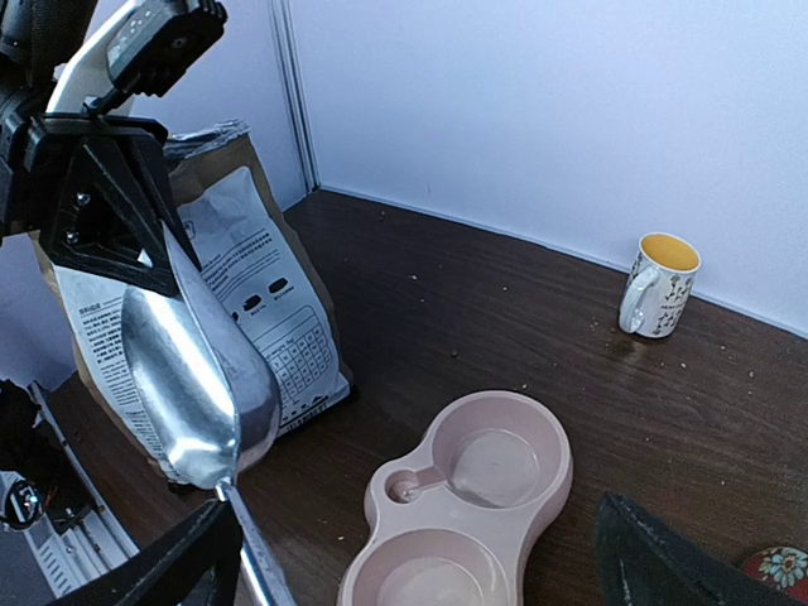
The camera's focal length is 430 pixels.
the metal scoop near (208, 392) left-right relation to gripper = left
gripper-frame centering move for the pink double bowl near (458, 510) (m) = right by 0.039, down by 0.209
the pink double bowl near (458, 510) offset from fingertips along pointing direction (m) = 0.170
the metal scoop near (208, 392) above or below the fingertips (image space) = above
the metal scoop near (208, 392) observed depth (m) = 0.142
